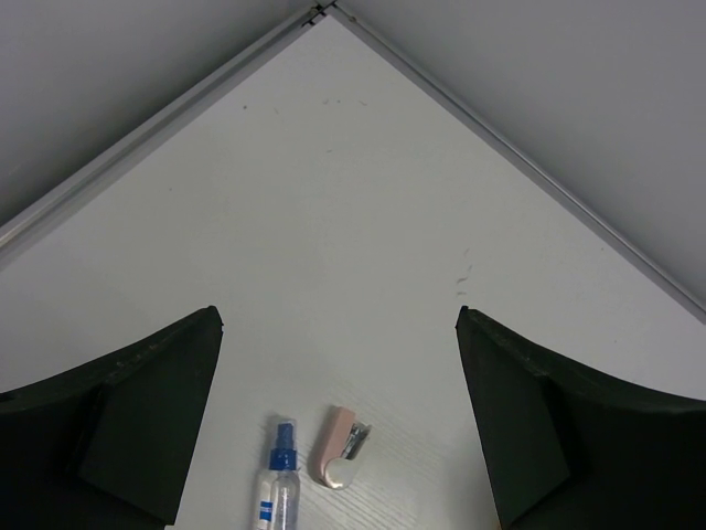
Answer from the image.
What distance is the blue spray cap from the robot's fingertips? 0.256m
